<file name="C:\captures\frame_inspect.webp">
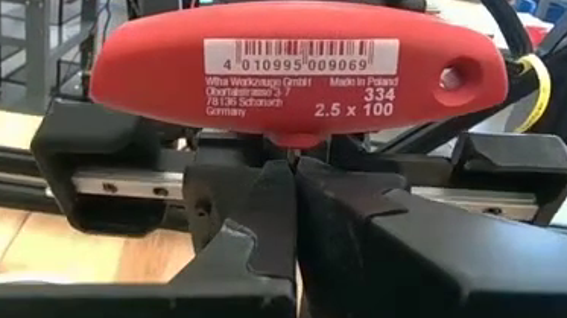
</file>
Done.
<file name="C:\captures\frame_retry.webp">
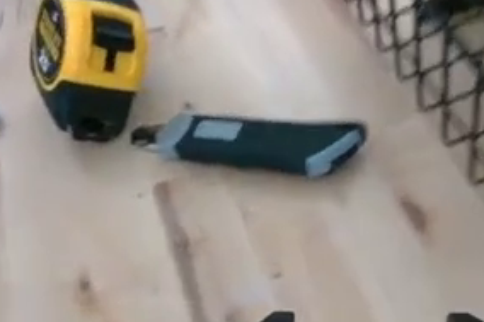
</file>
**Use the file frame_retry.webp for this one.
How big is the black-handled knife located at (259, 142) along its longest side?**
About 0.150 meters.

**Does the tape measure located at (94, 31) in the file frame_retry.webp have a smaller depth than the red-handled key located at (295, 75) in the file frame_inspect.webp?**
Nope.

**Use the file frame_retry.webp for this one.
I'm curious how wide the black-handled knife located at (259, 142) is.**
About 0.030 meters.

